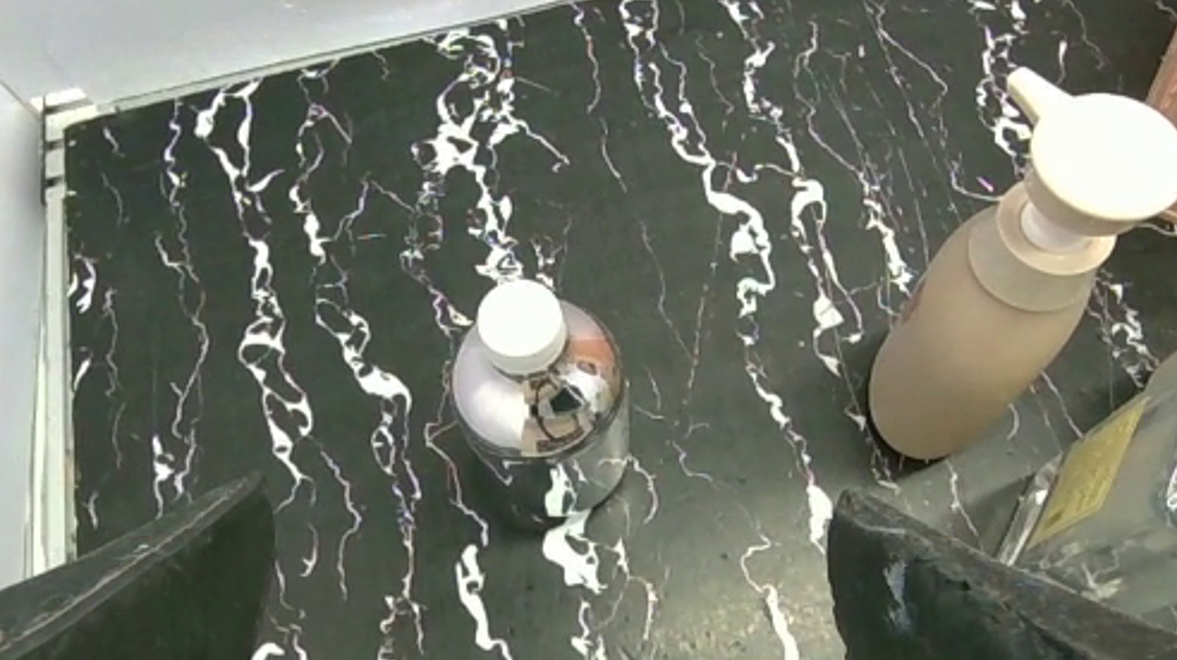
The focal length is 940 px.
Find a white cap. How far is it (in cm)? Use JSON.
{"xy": [522, 333], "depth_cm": 33.5}
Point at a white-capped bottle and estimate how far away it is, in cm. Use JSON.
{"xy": [539, 383], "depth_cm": 36.0}
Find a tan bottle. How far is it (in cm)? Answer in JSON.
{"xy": [996, 304], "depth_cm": 35.3}
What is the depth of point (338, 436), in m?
0.507
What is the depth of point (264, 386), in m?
0.522
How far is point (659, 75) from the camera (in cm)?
57.6
